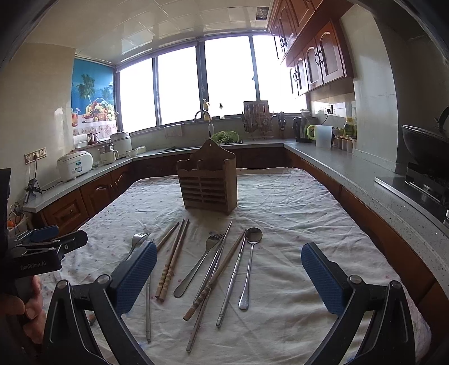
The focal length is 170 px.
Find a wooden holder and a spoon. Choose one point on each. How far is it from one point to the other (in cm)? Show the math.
Wooden holder: pixel (208, 176), depth ~ 42.5 cm
Spoon: pixel (253, 236), depth ~ 34.2 cm
Difference in the image plane ~ 16.3 cm
Depth difference = 42.5 - 34.2 = 8.3 cm
Distance = sqrt(difference in the image plane**2 + depth difference**2) = sqrt(16.3**2 + 8.3**2) = 18.3 cm
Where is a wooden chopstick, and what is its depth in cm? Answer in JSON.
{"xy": [169, 275], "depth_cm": 25.2}
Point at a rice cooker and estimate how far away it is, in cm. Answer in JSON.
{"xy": [120, 139], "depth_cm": 164.4}
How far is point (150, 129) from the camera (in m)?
2.08
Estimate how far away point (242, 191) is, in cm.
58.3
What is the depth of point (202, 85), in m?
1.87
